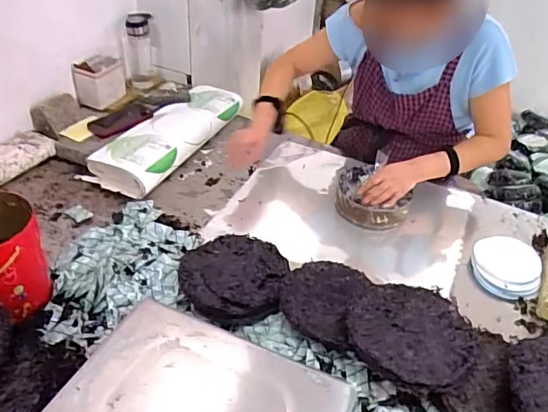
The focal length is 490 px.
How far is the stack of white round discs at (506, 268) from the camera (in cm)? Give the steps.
Opposite edges: (471, 266), (542, 266)
Physical size ≈ 14.9 cm
Apparent size = 542 - 471 = 71 px
Depth = focal length * physical size / apparent size = 490 * 14.9 / 71 = 102.8 cm
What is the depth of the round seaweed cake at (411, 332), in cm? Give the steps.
Opposite edges: (348, 338), (474, 338)
Physical size ≈ 20.5 cm
Apparent size = 474 - 348 = 126 px
Depth = focal length * physical size / apparent size = 490 * 20.5 / 126 = 79.7 cm
